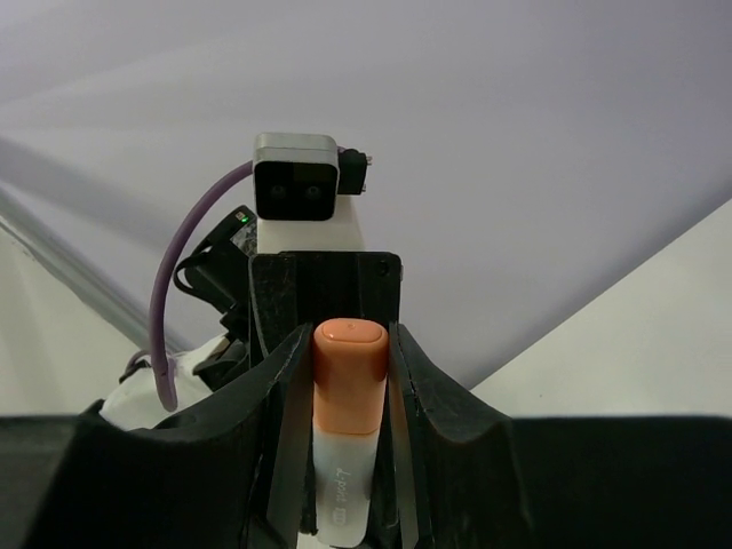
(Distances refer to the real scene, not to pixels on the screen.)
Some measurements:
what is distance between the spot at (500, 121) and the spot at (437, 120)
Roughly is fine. It's about 0.08 m.
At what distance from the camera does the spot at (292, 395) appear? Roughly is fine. 0.10 m from the camera.
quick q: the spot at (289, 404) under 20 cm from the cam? yes
